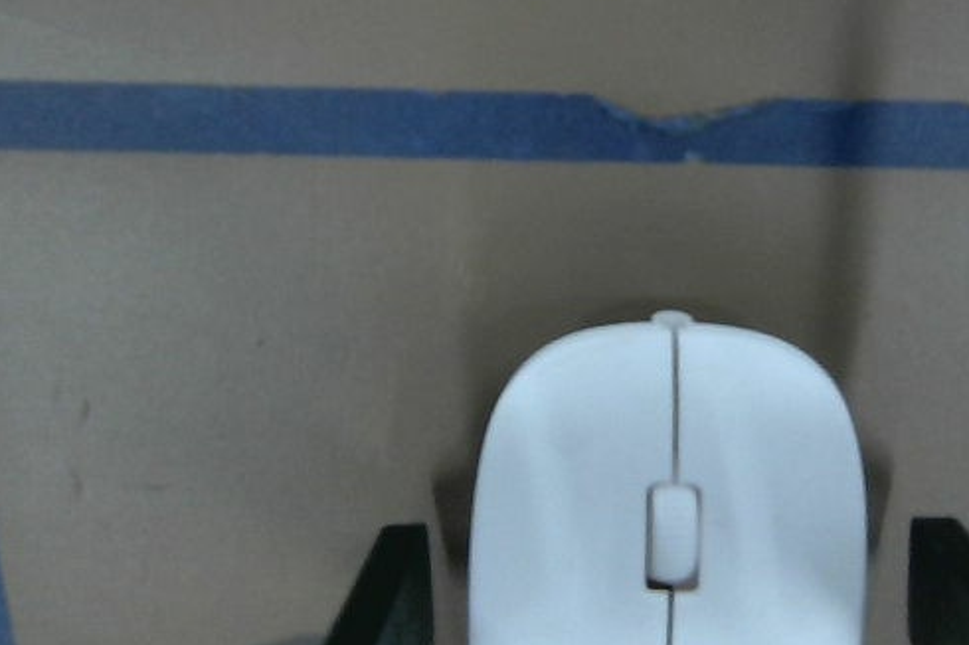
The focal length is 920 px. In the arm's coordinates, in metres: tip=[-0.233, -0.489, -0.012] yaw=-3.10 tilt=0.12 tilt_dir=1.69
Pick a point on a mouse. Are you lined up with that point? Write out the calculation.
Mouse: at (669, 513)
Spot straight below the gripper: (664, 552)
Offset right in the image: about -0.002 m
Offset up in the image: about 0.024 m
Image right, in the arm's axes = (cos(yaw), sin(yaw)) = (cos(-3.10), sin(-3.10)) = (-0.999, -0.042)
Image up, in the arm's axes = (-sin(yaw), cos(yaw)) = (0.042, -0.999)
Move = offset right * image right + offset up * image up = -0.002 * (-0.999, -0.042) + 0.024 * (0.042, -0.999) = (0.003, -0.024) m
Goal = tip + move = (-0.233, -0.489) + (0.003, -0.024) = (-0.230, -0.513) m
Distance to move = sqrt(0.003^2 + (-0.024)^2) = 0.024 m
Lined up (within 0.02 m)? 0.024 >= 0.02, so no
